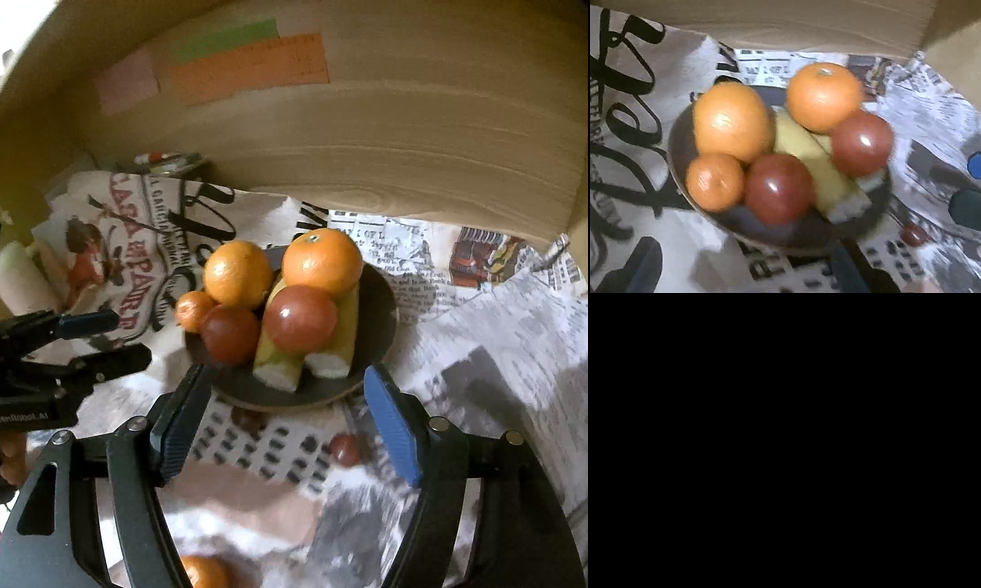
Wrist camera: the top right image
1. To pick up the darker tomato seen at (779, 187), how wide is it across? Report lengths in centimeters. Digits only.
4.6
